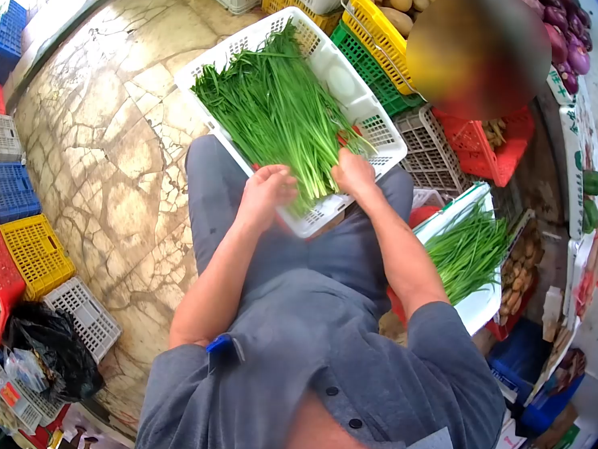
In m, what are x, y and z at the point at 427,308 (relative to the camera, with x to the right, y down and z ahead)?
(0.203, 0.133, 0.335)

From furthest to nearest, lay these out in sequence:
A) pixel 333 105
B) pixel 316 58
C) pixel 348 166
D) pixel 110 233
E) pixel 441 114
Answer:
pixel 110 233 → pixel 441 114 → pixel 333 105 → pixel 316 58 → pixel 348 166

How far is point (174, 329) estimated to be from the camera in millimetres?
352

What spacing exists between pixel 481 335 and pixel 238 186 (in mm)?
2217

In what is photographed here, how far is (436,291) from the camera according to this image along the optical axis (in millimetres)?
363

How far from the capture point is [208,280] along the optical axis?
377mm

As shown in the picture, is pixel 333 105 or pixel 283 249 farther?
pixel 333 105

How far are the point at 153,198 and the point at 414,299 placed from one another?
3.315 ft

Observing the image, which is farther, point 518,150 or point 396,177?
point 518,150

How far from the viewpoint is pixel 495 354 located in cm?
148.1

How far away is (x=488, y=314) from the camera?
78.5cm

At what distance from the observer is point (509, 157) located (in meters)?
0.671

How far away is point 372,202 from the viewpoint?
0.453 m

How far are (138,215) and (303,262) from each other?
33.49 inches

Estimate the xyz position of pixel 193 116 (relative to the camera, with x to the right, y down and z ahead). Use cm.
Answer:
(-44.9, -46.5, 91.7)

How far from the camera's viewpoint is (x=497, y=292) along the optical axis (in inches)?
30.53

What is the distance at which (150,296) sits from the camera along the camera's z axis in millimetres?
992

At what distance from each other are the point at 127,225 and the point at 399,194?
1.086 m

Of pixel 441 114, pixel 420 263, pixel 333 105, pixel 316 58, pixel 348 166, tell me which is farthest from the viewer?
pixel 441 114

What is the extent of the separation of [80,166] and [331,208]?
1165 mm

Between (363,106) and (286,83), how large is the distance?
8.19 inches

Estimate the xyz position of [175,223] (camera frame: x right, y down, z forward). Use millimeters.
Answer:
(-530, -3, 962)

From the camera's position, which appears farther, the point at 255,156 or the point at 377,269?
the point at 255,156
